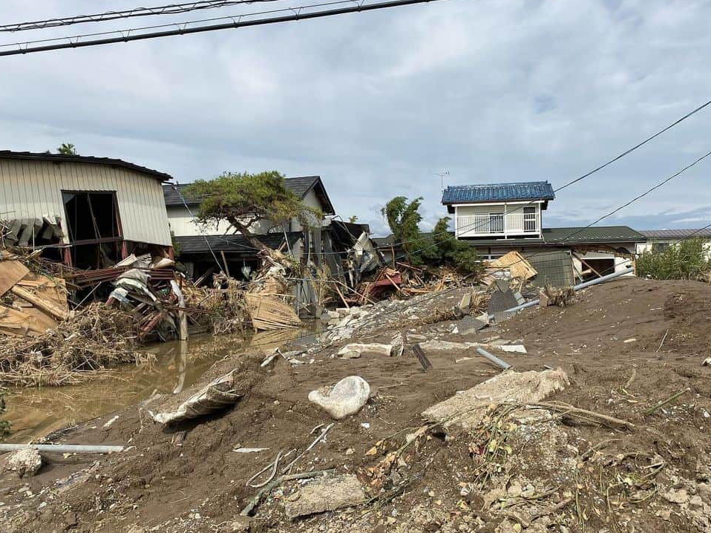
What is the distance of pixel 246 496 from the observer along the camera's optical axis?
3.45 m

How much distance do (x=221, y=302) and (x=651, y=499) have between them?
13.3 metres

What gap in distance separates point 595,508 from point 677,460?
2.53 ft

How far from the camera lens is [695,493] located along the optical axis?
2865 mm

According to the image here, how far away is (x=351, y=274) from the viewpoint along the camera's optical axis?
68.2 feet

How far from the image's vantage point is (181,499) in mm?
3684

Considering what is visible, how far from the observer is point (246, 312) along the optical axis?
49.2ft

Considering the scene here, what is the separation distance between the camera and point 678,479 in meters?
2.96

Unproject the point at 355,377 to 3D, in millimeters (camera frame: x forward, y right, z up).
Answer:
(4664, -3, -1095)

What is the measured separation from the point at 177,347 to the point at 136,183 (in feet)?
18.7

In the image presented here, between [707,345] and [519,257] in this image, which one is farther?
[519,257]

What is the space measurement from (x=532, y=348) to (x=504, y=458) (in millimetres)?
5543

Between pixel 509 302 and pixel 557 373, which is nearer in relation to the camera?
pixel 557 373

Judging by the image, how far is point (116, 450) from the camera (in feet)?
15.4

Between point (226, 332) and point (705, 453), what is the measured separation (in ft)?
42.9

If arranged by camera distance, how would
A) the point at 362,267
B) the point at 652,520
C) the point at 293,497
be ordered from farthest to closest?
the point at 362,267
the point at 293,497
the point at 652,520

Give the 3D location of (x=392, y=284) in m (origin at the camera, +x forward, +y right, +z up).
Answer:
(18.87, 1.50, -0.73)

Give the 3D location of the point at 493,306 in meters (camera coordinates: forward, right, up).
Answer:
(11.82, 3.47, -1.00)

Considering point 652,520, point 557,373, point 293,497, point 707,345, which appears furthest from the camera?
point 707,345

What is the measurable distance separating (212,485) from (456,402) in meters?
2.10

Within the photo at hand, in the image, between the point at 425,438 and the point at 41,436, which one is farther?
the point at 41,436

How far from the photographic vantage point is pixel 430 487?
321 centimetres

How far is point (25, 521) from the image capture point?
3.50 meters
